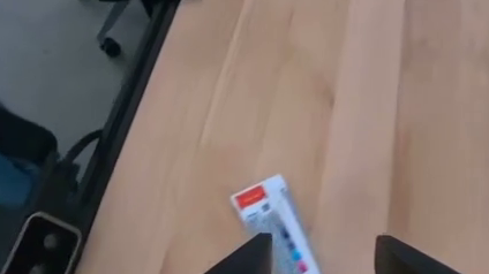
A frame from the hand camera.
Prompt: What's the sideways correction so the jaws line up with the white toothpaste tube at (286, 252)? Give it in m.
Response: 0.016 to the left

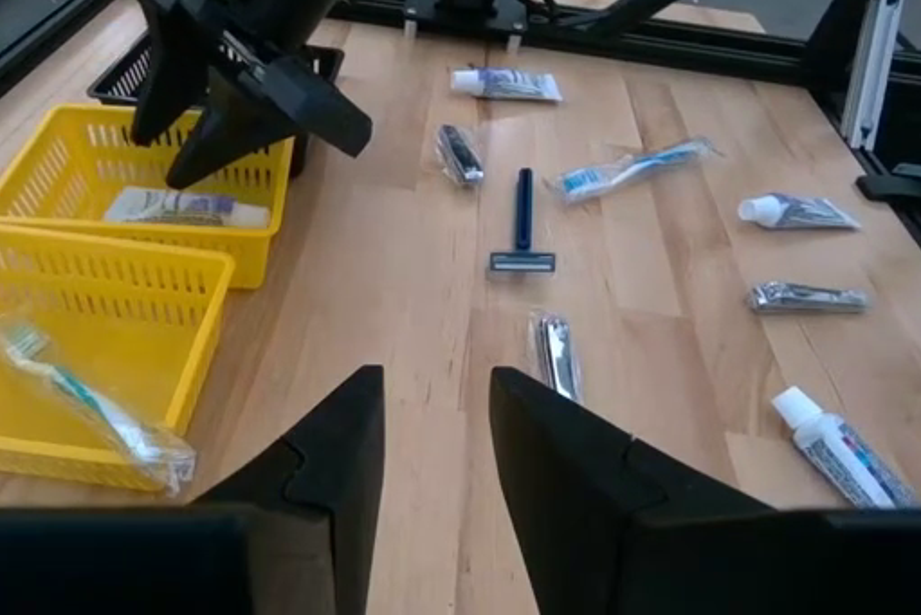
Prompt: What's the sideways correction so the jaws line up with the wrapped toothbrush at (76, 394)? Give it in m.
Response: 0.138 to the left

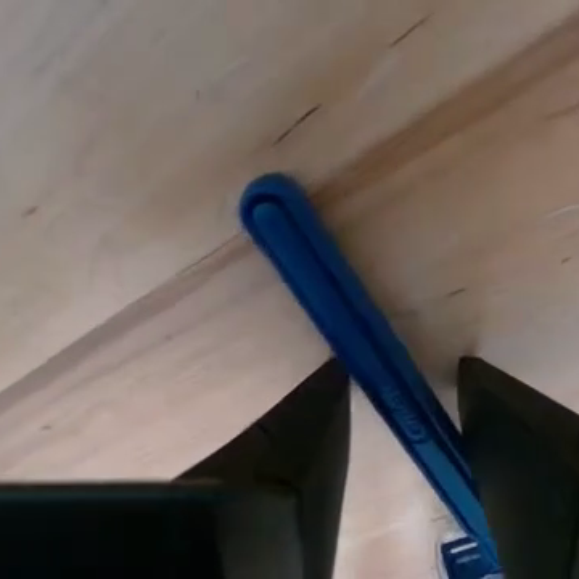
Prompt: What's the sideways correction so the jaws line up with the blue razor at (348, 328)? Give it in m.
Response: 0.012 to the left

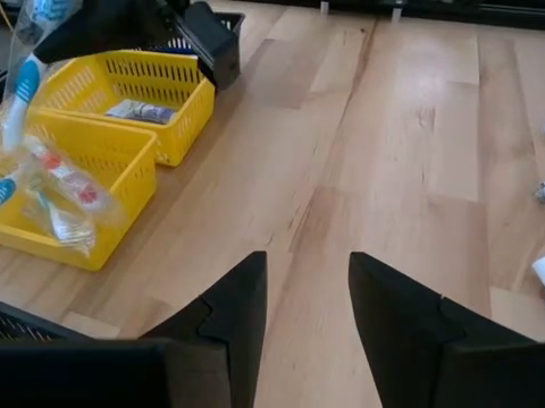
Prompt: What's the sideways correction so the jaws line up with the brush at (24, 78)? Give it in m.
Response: 0.174 to the left

